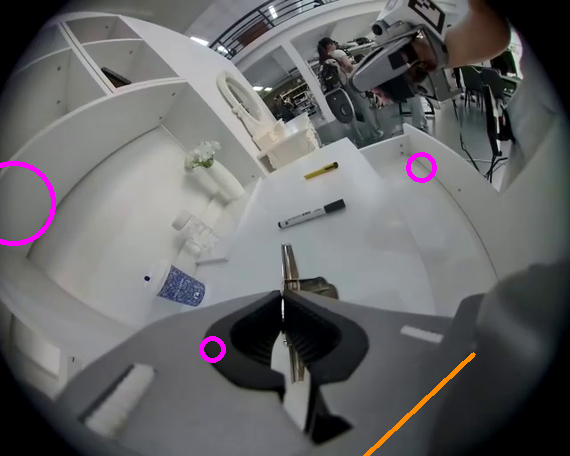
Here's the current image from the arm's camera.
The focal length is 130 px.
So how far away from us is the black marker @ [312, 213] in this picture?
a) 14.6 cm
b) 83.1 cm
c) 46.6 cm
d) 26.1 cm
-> d
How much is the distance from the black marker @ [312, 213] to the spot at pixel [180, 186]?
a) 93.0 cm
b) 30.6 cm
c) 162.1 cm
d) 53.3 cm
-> d
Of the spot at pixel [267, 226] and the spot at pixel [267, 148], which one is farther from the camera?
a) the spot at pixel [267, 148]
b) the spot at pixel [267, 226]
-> a
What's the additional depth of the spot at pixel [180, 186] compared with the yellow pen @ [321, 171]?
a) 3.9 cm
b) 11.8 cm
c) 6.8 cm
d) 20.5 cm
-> b
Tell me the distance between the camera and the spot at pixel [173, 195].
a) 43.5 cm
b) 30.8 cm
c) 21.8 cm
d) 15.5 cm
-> a
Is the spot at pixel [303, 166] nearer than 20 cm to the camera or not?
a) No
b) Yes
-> a
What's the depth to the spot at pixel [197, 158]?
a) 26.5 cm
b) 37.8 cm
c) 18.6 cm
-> b
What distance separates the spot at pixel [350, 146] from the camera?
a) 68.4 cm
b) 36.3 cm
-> b
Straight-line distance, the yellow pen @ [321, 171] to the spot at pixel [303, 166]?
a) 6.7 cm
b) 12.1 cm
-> b
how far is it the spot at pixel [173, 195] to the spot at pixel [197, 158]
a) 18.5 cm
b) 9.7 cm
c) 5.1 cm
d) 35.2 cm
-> a
